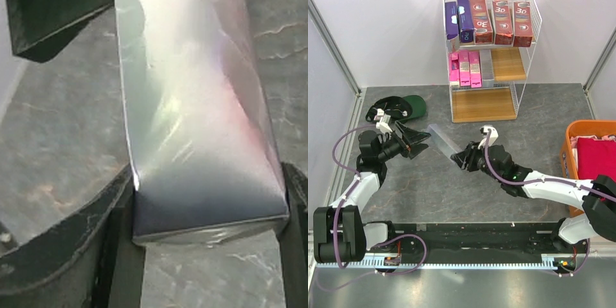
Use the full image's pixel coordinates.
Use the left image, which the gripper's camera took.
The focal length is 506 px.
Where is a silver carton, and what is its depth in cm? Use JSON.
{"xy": [192, 53], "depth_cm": 13.2}
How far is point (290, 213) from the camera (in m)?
0.115
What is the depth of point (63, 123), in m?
0.509
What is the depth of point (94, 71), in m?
0.502
